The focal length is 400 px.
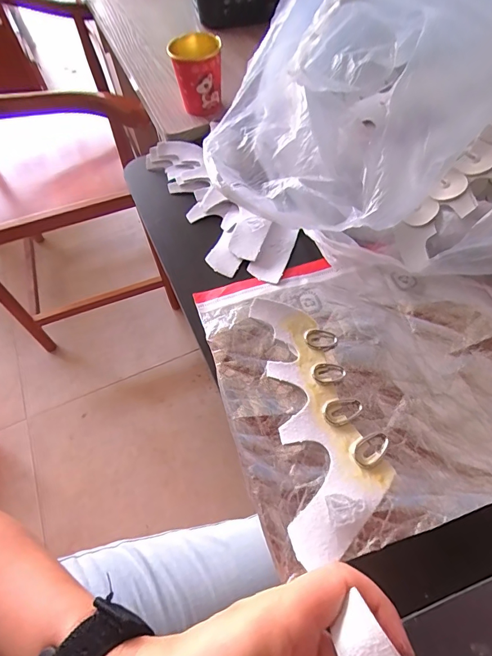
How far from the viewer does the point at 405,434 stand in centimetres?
31.1

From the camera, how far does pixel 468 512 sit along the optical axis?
27.4 cm

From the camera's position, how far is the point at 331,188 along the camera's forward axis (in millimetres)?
392

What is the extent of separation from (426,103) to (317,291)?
0.186 metres

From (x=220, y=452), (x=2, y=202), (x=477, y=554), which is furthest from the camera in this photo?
(x=2, y=202)

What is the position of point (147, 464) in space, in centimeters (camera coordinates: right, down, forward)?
(-25.6, 35.4, 103.0)

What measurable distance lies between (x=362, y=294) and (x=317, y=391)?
0.373 ft

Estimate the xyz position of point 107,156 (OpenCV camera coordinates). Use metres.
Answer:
(-0.448, -0.555, 1.283)

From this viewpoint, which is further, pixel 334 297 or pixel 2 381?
pixel 2 381

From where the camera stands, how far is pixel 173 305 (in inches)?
49.21

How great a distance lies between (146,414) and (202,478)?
0.233m

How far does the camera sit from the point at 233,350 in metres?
0.356

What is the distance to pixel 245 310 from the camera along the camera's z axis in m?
0.373

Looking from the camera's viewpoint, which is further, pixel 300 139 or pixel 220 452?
pixel 220 452

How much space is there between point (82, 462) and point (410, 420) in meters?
0.974

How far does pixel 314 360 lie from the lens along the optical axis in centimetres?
34.6

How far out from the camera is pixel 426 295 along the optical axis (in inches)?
14.77

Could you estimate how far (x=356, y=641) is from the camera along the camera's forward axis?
16.7cm

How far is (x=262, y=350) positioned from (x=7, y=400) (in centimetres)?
110.3

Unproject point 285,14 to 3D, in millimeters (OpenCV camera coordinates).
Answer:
(35, -278, 351)

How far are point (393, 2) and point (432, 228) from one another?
0.175 metres

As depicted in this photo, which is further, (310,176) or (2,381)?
(2,381)

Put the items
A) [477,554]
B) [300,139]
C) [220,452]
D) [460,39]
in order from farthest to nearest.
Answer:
1. [220,452]
2. [300,139]
3. [460,39]
4. [477,554]
